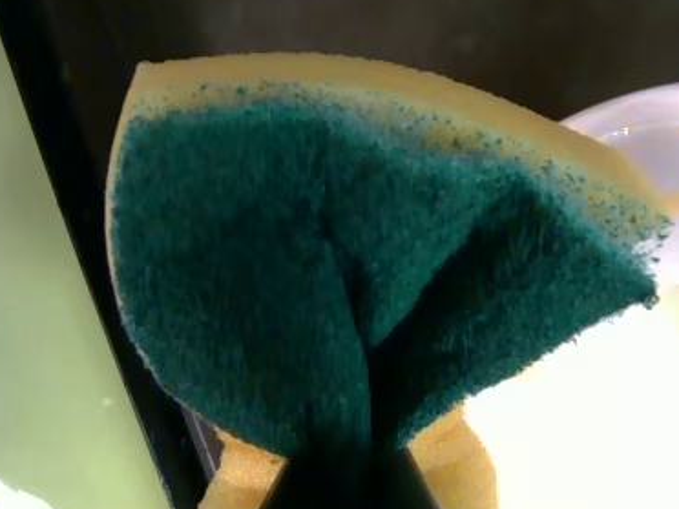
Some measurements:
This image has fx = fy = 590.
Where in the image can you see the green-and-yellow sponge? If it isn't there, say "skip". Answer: (373, 245)
